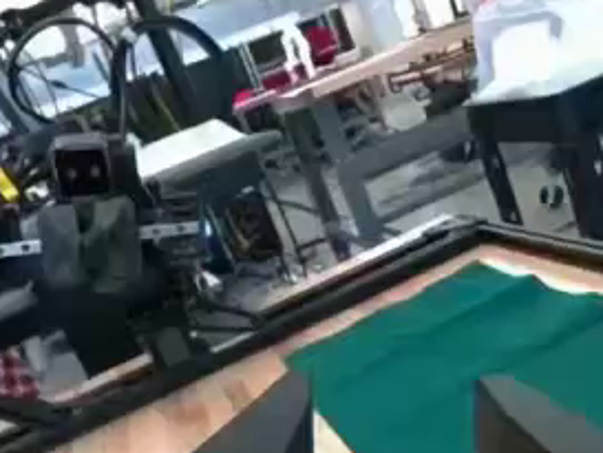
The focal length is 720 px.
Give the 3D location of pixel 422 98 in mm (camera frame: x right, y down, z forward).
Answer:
(495, -513, 2918)

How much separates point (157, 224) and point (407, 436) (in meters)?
0.275

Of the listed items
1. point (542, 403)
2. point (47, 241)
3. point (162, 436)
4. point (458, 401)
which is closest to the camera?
point (542, 403)

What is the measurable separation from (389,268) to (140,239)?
1.043 feet

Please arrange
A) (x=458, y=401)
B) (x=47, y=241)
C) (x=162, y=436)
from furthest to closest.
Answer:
(x=162, y=436), (x=47, y=241), (x=458, y=401)

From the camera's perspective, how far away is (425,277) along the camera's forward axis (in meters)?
0.793

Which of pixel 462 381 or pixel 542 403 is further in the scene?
pixel 462 381

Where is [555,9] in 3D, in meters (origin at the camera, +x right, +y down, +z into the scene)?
(0.449, -0.379, 1.268)

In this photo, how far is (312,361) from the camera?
656 millimetres

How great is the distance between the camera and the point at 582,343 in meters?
0.495

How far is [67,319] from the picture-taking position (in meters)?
0.604

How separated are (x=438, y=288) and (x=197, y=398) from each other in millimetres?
265

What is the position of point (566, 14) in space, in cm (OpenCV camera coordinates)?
(46.6, -37.0, 126.1)

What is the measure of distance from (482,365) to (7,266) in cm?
37.9

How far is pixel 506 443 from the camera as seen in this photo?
87mm

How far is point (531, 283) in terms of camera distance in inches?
24.54

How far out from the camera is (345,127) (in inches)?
112.54

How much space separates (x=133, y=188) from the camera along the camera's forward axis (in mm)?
602

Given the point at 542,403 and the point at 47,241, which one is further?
the point at 47,241

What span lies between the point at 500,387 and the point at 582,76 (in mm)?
1117

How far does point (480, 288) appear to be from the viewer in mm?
668

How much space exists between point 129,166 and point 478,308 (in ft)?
1.051

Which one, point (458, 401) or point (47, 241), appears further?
point (47, 241)
